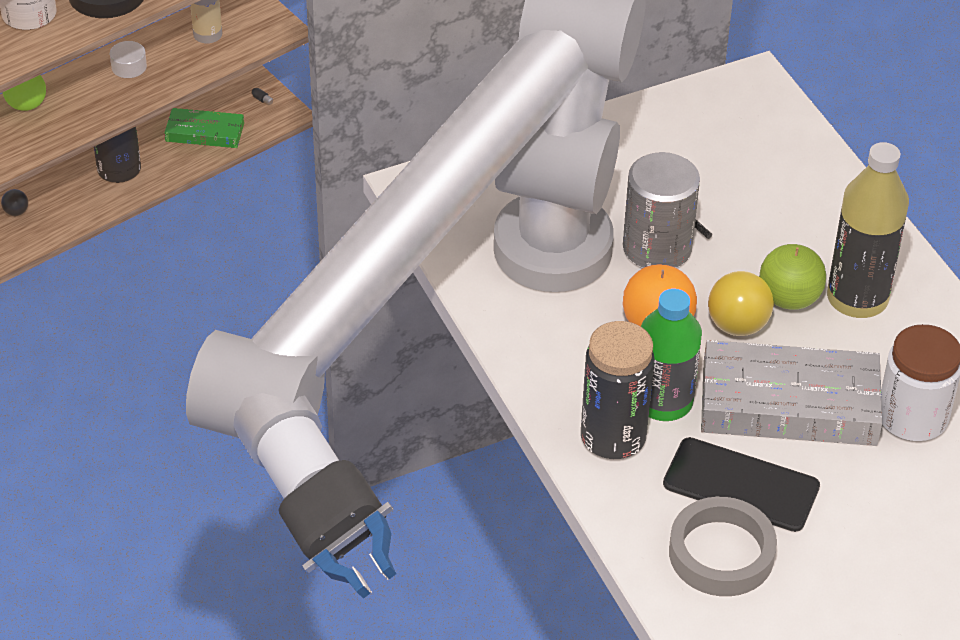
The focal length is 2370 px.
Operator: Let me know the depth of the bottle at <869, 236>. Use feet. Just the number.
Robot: 7.8
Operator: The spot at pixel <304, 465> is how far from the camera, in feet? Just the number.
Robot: 7.1
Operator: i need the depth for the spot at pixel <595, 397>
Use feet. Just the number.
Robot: 7.4
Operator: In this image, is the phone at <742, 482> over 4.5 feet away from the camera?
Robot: yes
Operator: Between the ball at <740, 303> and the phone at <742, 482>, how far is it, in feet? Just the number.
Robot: 0.7
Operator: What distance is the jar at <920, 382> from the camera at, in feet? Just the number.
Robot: 7.5
